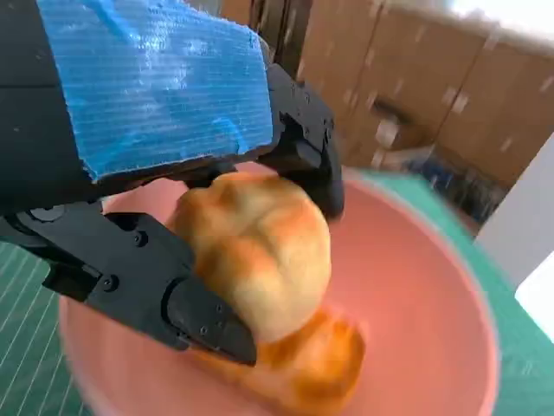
<question>From the camera's viewpoint, is the point at <389, 318> closer in than the point at <445, 234>? Answer yes or no.</question>
<answer>Yes</answer>
<question>Out of the point at <349, 71> and the pink bowl at <424, 295>, which one is the farther away?</question>
<answer>The point at <349, 71></answer>
<question>Depth estimate for the point at <515, 90>, please.</question>
<answer>Around 142.4 centimeters</answer>
<question>How far is the point at <478, 336> from me, looking through this camera?</question>
<answer>Around 16.0 centimeters</answer>
